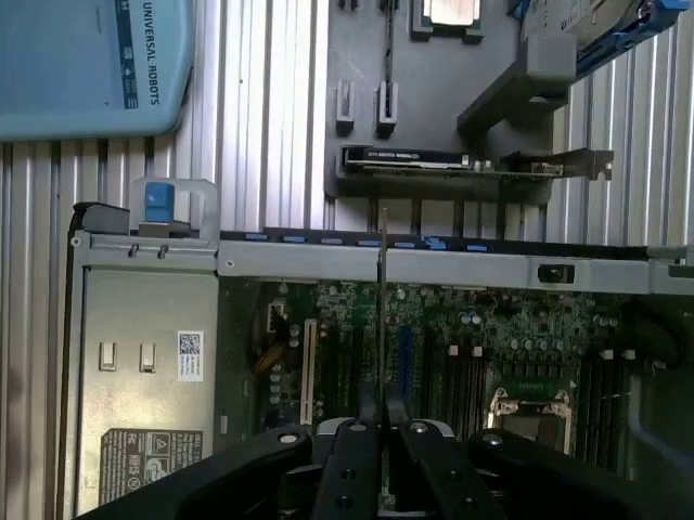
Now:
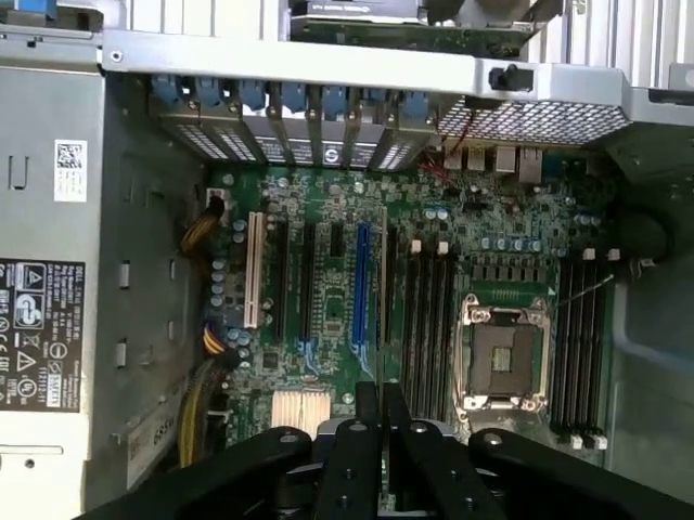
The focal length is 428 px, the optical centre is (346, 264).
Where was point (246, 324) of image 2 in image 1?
[302, 421]
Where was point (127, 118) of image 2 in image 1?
[229, 296]
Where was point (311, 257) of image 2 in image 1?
[359, 357]
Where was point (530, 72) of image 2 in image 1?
[572, 267]
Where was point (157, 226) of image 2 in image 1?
[238, 361]
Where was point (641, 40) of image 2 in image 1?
[653, 150]
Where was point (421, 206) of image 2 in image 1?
[456, 310]
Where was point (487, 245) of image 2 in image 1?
[515, 345]
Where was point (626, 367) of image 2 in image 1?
[639, 454]
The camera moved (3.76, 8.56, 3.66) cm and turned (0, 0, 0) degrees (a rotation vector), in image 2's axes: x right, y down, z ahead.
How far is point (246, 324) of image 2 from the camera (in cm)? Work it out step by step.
Match in image 1: (302, 421)
Lens distortion: small
Without the rotation = (302, 421) rotated by (0, 0, 0) degrees = (302, 421)
Parallax in y = 421 - 324 = 97 px
Pixels from centre = 421 - 264 = 157 px
Depth = (focal length * move down - pixels from centre * move ahead) / parallax = (428 * 8.56 - 157 * 3.66) / 97 = (3663.68 - 574.62) / 97 = 3089.06 / 97 = 31.8 cm
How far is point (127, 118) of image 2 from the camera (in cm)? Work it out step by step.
Match in image 1: (229, 296)
Lens distortion: small
Without the rotation = (229, 296) rotated by (0, 0, 0) degrees = (229, 296)
Parallax in y = 296 - 118 = 178 px
Pixels from centre = 296 - 264 = 32 px
Depth = (focal length * move down - pixels from centre * move ahead) / parallax = (428 * 8.56 - 32 * 3.66) / 178 = (3663.68 - 117.12) / 178 = 3546.56 / 178 = 19.9 cm
